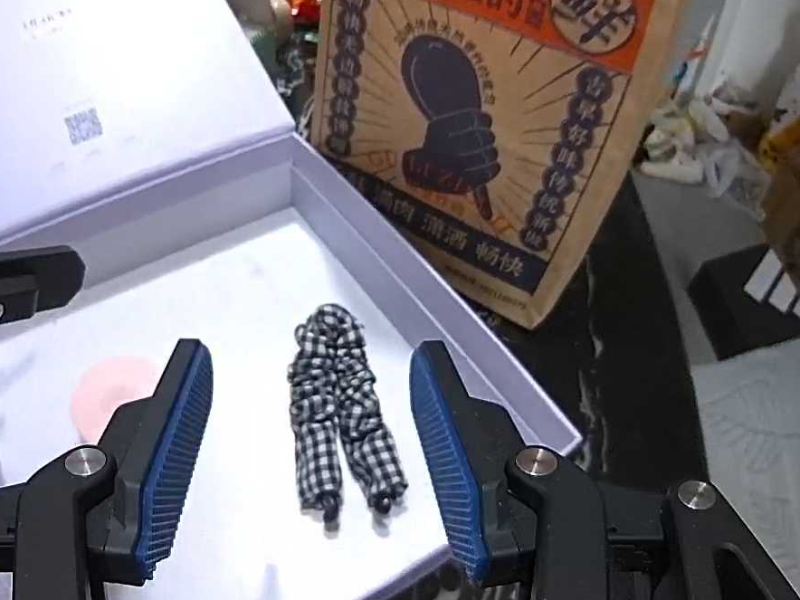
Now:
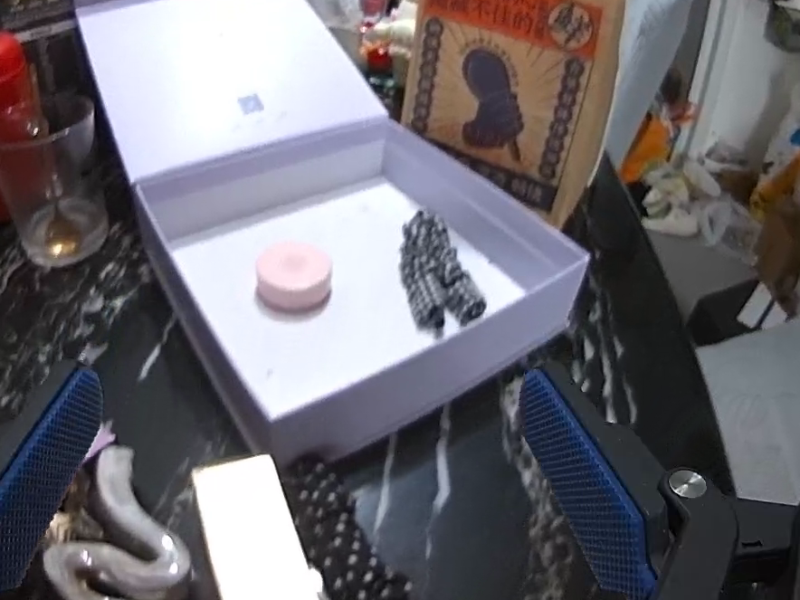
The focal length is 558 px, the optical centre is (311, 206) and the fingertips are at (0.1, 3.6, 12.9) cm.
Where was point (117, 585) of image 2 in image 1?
out of view
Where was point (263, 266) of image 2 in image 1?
[79, 406]
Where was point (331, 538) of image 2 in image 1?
out of view
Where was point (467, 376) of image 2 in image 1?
[368, 595]
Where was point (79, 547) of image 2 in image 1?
out of view
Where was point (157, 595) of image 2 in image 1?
out of view
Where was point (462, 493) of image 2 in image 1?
out of view
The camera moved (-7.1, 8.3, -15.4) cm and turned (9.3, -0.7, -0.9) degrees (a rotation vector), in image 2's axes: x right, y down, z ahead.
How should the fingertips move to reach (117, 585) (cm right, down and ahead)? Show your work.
In image 1: out of view, so can't triangulate
Depth by eye: about 17.8 cm
Right of the camera: about -7.9 cm
Down from the camera: about 15.3 cm
Offset = (right, down, depth) - fingertips = (-7.9, 15.3, 17.8) - (0.1, 3.6, 12.9) = (-8.0, 11.7, 4.9) cm
If I closed now, would that point be between the fingertips? no
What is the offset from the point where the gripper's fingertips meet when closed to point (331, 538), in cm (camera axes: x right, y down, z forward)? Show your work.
In image 1: out of view, so can't triangulate
Depth by eye: about 21.1 cm
Right of the camera: about 0.9 cm
Down from the camera: about 14.4 cm
Offset = (right, down, depth) - fingertips = (0.9, 14.4, 21.1) - (0.1, 3.6, 12.9) = (0.8, 10.8, 8.2) cm
If I closed now, would that point be between the fingertips? no
